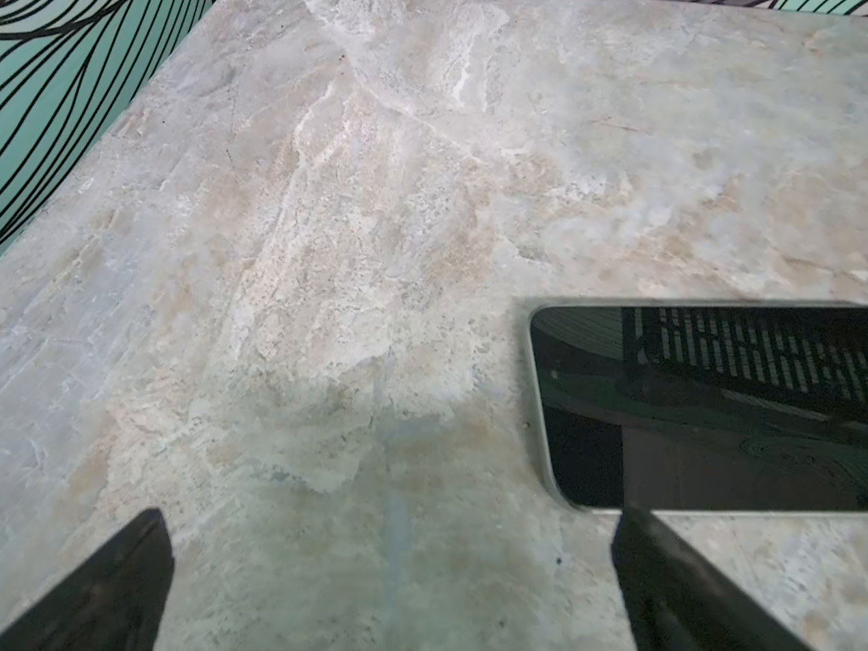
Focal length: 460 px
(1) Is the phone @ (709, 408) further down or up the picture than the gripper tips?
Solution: Up
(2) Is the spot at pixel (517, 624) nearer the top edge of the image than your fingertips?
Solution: No
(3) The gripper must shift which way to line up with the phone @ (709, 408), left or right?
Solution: Right
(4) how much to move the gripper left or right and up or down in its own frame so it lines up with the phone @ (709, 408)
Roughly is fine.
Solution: Right 12 centimetres; down 3 centimetres
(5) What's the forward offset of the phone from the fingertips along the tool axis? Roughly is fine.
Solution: 7 centimetres
